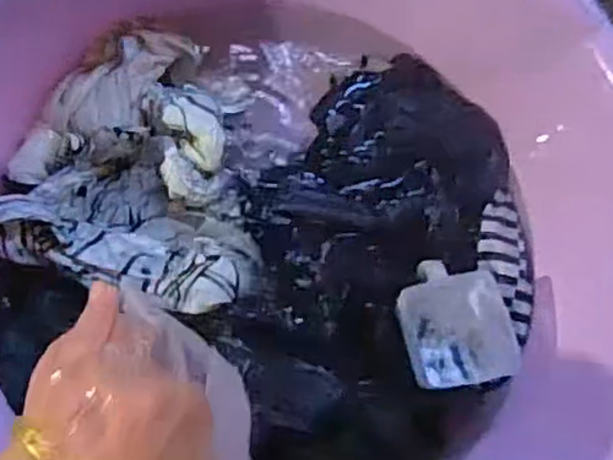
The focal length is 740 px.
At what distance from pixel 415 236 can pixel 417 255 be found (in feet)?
0.057

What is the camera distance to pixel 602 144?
62.5cm

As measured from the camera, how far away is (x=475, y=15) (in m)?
0.658

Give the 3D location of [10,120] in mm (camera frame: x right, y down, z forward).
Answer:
(-263, -97, 623)

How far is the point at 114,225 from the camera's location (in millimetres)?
650

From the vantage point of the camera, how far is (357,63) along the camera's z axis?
74.3 centimetres

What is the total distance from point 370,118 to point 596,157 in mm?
180

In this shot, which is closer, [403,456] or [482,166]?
[403,456]

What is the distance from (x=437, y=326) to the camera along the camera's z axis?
67.4 cm

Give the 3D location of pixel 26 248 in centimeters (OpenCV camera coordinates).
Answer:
(-24.0, 1.7, 60.9)

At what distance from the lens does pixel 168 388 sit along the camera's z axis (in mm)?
341

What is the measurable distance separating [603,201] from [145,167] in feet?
1.208

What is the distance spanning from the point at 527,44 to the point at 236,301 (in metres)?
0.313

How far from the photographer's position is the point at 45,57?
2.026 feet

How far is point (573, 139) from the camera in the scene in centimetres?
64.7

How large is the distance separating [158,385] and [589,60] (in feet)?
1.428

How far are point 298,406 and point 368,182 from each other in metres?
0.206

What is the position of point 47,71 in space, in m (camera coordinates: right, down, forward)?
(-0.234, -0.144, 0.638)

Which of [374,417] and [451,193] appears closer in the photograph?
[374,417]

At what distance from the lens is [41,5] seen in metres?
0.576
